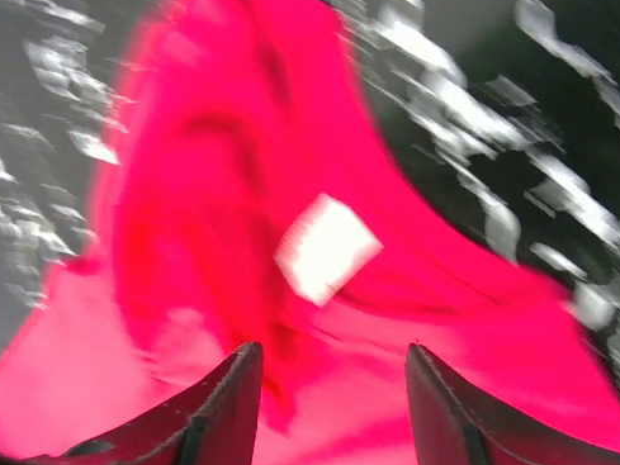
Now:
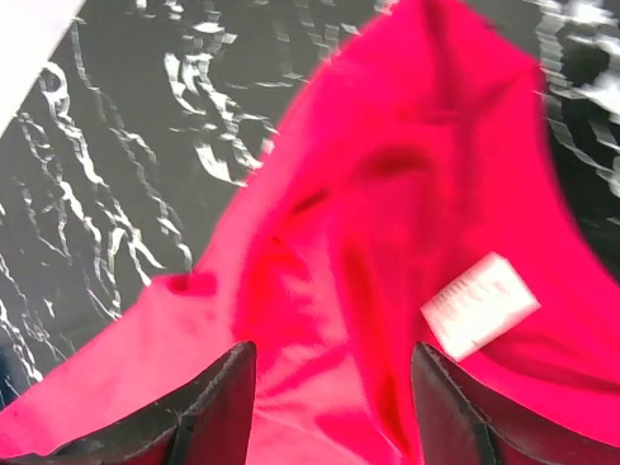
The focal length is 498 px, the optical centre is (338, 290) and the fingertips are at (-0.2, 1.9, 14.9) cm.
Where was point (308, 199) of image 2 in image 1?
[164, 170]
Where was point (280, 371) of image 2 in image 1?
[171, 335]
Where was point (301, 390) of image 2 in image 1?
[192, 351]
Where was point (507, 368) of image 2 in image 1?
[365, 311]
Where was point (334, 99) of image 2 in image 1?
[173, 71]
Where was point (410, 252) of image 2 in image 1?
[255, 205]
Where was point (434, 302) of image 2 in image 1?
[282, 249]
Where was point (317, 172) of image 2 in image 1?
[166, 141]
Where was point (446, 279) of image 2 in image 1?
[286, 225]
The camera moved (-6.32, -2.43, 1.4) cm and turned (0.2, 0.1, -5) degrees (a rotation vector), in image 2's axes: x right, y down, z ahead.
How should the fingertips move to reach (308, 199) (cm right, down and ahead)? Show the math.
Same point in image 1: (164, 170)
Lens distortion: small
Without the rotation = (164, 170) rotated by (-0.2, -0.1, 5) degrees = (174, 157)
Disparity in x = 174 − 308 = -134 px
Pixels from centre = 174 − 338 = -164 px
Depth = (focal length × move right − pixels from centre × move ahead) / disparity = (498 × (-6.32) − (-164) × 1.4) / (-134) = (-3147.36 − (-229.6)) / (-134) = -2917.76 / (-134) = 21.8 cm
Right of the camera = (x − centre x) × depth / focal length = (308 − 338) × 21.8 / 498 = -1.3 cm
Down from the camera = (y − centre y) × depth / focal length = (199 − 290) × 21.8 / 498 = -4.0 cm
From the fingertips = (right, down, depth) − fingertips = (-1.3, -4.0, 21.8) − (-0.2, 1.9, 14.9) = (-1.1, -5.9, 6.9) cm
Between the fingers? no
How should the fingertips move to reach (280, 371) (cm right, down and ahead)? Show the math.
Same point in image 1: (171, 335)
Lens distortion: small
Without the rotation = (171, 335) rotated by (-0.2, -0.1, 5) degrees = (167, 322)
Disparity in x = 167 − 280 = -113 px
Pixels from centre = 167 − 338 = -171 px
Depth = (focal length × move right − pixels from centre × move ahead) / disparity = (498 × (-6.32) − (-171) × 1.4) / (-113) = (-3147.36 − (-239.4)) / (-113) = -2907.96 / (-113) = 25.7 cm
Right of the camera = (x − centre x) × depth / focal length = (280 − 338) × 25.7 / 498 = -3.0 cm
Down from the camera = (y − centre y) × depth / focal length = (371 − 290) × 25.7 / 498 = 4.2 cm
From the fingertips = (right, down, depth) − fingertips = (-3.0, 4.2, 25.7) − (-0.2, 1.9, 14.9) = (-2.8, 2.3, 10.8) cm
Between the fingers? no
